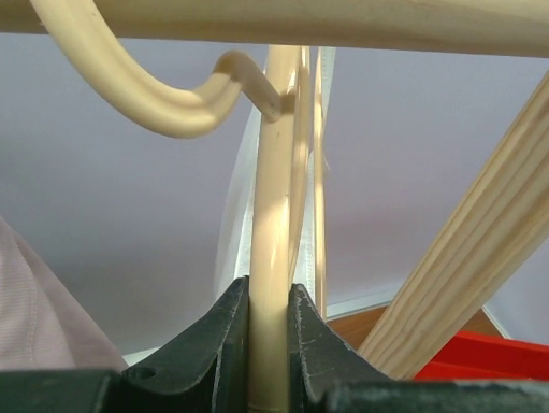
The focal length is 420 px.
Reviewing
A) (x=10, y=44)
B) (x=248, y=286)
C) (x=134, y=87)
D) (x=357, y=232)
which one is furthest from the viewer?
(x=357, y=232)

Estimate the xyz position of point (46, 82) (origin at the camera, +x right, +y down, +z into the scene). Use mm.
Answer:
(-169, -92, 321)

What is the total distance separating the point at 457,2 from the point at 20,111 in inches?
13.02

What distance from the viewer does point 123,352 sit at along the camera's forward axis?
1.985ft

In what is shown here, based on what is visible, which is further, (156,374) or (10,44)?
(10,44)

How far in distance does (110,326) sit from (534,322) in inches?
28.91

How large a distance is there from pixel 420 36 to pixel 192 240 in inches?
16.76

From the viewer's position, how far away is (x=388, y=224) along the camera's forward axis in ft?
2.095

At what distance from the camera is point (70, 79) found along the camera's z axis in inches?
12.84

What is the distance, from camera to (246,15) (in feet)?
0.284

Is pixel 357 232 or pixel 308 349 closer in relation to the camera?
pixel 308 349

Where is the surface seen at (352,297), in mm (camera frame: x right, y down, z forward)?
(144, 167, 757)

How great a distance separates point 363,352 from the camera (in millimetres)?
362

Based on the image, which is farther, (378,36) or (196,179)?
(196,179)

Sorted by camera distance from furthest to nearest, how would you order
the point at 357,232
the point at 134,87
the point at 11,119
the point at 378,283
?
1. the point at 378,283
2. the point at 357,232
3. the point at 11,119
4. the point at 134,87

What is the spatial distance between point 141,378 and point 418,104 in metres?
0.480

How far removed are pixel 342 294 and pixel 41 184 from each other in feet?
1.695

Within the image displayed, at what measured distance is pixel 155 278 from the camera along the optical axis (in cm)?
52.2

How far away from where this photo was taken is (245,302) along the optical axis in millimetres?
119

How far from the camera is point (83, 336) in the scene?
31.5cm

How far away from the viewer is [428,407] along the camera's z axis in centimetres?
3.1

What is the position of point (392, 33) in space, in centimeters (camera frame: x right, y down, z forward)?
(2.9, -4.2, 10.2)

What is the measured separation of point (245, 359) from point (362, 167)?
44.1cm
